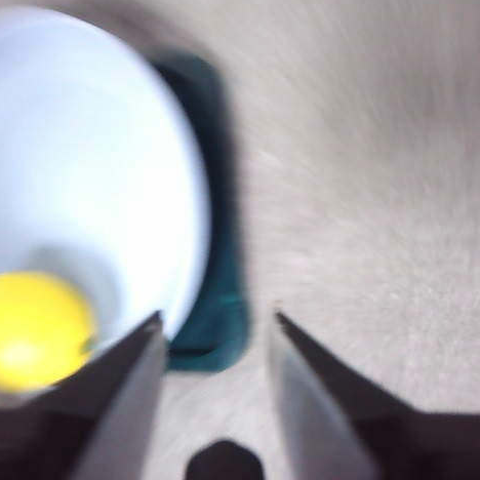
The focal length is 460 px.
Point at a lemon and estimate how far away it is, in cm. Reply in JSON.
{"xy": [21, 330], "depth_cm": 22.1}
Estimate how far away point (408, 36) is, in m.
0.195
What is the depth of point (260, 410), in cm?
23.4
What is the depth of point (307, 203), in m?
0.217
